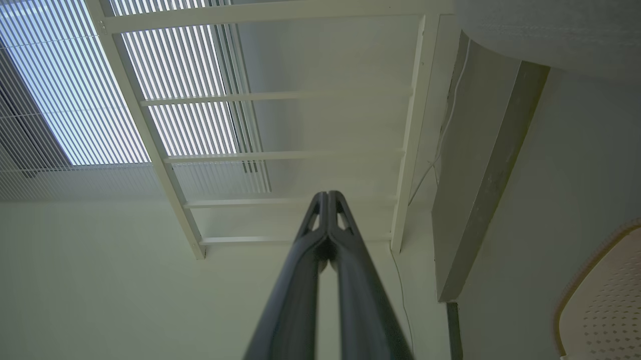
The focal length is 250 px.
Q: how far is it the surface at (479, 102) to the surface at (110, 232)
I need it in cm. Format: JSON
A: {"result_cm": 157.8}
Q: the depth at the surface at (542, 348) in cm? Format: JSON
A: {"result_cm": 55.4}
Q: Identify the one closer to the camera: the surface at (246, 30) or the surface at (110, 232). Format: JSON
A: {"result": "surface at (246, 30)"}
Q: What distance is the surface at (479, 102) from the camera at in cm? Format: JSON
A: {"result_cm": 67.1}
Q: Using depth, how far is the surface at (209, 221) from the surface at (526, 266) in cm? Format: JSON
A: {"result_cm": 112.6}
